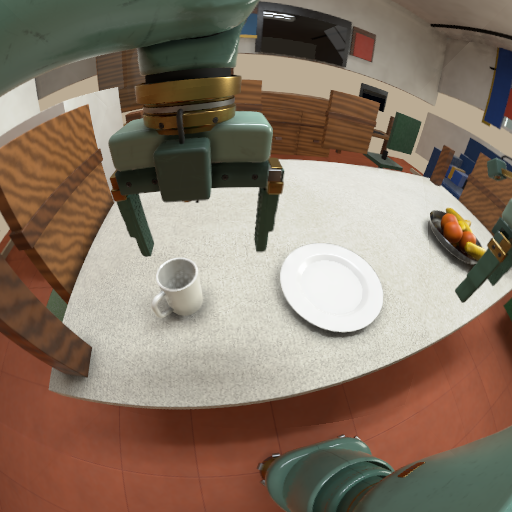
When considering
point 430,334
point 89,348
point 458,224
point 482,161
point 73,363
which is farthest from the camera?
point 482,161

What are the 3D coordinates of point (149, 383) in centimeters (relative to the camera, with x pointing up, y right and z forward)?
(-23.1, -19.3, 32.0)

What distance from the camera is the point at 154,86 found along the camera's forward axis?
8.3 centimetres

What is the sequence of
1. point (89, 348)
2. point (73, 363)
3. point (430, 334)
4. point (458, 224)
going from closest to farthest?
point (73, 363) < point (89, 348) < point (430, 334) < point (458, 224)

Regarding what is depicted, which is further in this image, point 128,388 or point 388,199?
point 388,199

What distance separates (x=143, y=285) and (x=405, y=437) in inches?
60.37

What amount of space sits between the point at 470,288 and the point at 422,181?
4.643 feet

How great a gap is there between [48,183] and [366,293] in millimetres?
837

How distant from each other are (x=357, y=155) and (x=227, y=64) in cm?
470.8

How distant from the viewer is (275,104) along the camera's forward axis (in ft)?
6.31

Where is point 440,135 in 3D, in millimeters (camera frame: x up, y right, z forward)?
(2227, 3409, 2604)

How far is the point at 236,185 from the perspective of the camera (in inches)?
5.92

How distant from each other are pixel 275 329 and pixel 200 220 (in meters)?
0.40

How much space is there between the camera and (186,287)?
1.194 feet

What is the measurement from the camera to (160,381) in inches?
12.85

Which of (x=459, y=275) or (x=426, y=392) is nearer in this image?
(x=459, y=275)

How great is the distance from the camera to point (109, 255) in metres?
0.53

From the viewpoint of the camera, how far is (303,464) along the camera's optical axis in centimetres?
52.3

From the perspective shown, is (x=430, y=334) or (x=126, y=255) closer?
(x=430, y=334)

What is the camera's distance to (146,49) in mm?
70

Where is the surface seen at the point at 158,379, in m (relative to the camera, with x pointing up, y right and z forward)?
(-0.224, -0.177, 0.328)

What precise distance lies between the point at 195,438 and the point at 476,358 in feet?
7.08

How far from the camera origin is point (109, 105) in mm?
959
